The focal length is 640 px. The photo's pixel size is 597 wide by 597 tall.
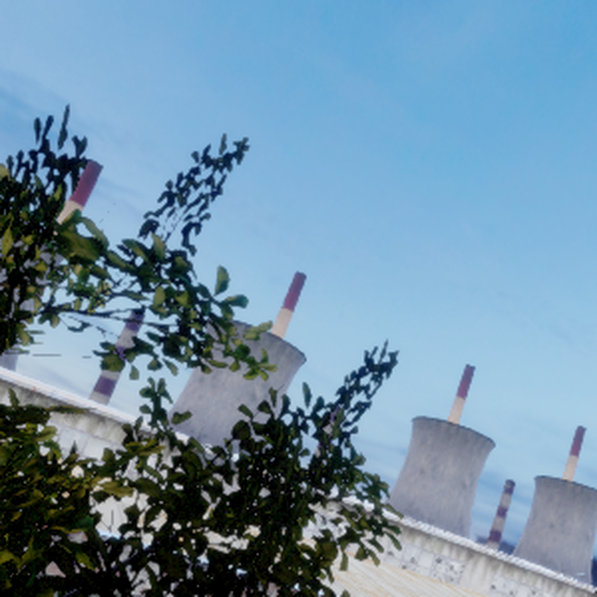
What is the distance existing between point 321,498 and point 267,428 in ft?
2.63

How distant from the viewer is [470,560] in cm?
3623

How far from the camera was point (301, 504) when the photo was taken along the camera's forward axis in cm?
257

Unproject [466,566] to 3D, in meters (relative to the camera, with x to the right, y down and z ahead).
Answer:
(10.34, 16.71, 36.05)

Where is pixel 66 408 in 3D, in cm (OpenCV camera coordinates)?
(-72, 39, 221)

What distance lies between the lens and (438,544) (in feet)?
117

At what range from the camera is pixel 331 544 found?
4.91m

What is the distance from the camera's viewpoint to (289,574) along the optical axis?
377 centimetres

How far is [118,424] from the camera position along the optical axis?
31.6 m

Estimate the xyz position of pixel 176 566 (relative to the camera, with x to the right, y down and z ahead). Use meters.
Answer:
(-0.71, 1.64, 3.82)

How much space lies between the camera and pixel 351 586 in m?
12.2

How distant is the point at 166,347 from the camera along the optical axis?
5410 mm

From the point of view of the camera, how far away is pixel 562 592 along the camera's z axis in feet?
125
